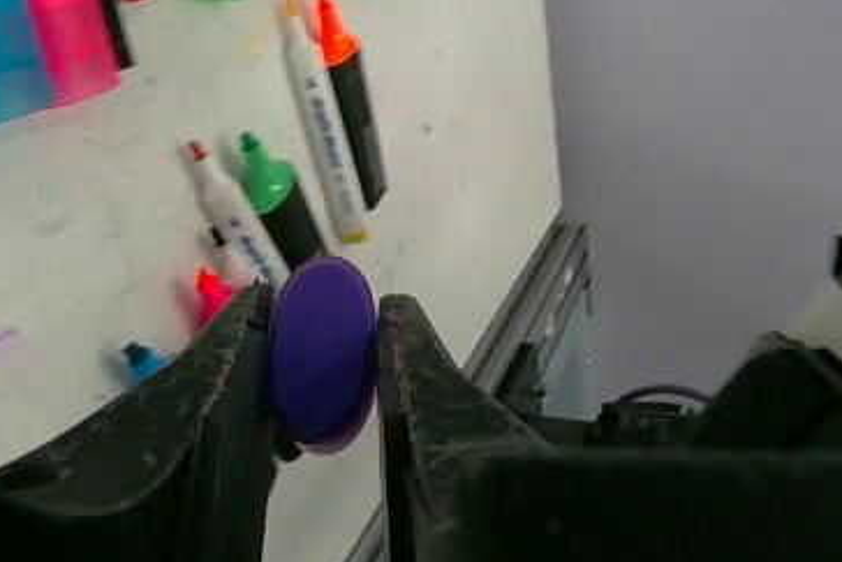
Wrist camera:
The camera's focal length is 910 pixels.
**Ignore everything else; how wide is the purple-tipped marker in m? Return JSON.**
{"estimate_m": 0.013}

**What's the depth to the purple-tipped marker in m? Return JSON.**
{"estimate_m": 0.118}

